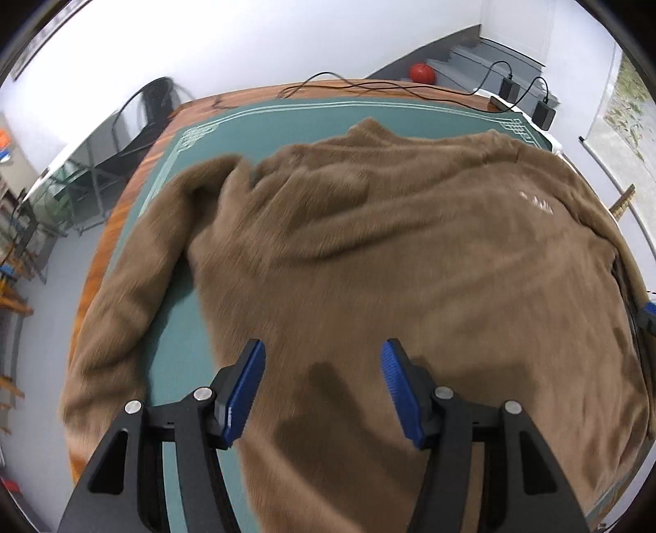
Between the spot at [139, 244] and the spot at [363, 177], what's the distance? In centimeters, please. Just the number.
21.4
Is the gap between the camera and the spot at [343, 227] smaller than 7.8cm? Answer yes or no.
No
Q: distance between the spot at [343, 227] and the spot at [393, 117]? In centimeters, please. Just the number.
29.2
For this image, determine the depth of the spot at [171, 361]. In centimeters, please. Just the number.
17.7
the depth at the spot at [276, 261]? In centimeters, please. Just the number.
18.6
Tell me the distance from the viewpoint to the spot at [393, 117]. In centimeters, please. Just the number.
34.5
